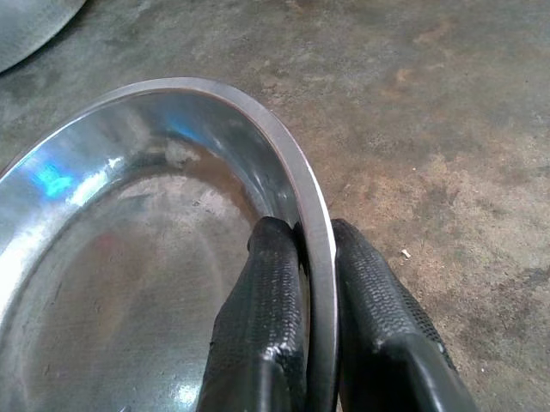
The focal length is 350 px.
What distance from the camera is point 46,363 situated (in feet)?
0.449

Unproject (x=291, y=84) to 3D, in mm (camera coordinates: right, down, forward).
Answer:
(9, -64, 192)

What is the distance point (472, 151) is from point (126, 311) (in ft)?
0.501

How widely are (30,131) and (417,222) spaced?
25.1 cm

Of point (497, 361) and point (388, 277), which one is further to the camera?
point (497, 361)

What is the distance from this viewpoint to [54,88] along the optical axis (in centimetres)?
26.0

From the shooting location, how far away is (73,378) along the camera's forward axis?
130 mm

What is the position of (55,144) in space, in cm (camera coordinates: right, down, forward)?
(-10.1, -2.6, 15.9)

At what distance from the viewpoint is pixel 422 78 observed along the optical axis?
17.1cm

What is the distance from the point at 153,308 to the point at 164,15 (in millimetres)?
237

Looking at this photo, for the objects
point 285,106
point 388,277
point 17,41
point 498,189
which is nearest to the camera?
point 388,277

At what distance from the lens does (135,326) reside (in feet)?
0.424

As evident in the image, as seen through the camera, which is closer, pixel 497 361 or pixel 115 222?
pixel 497 361

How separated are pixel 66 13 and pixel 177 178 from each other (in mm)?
268

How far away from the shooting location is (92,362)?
130mm

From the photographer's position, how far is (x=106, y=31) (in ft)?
0.935

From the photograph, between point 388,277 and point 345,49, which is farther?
point 345,49

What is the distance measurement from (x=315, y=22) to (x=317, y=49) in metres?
0.026

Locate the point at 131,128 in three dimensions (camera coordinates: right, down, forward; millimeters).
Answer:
(-65, -33, 157)

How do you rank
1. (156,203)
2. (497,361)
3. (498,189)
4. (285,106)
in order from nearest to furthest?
(497,361), (498,189), (156,203), (285,106)

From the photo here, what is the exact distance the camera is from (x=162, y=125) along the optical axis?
5.96 inches

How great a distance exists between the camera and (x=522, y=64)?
0.521 ft

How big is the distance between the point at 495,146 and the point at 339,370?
122 millimetres
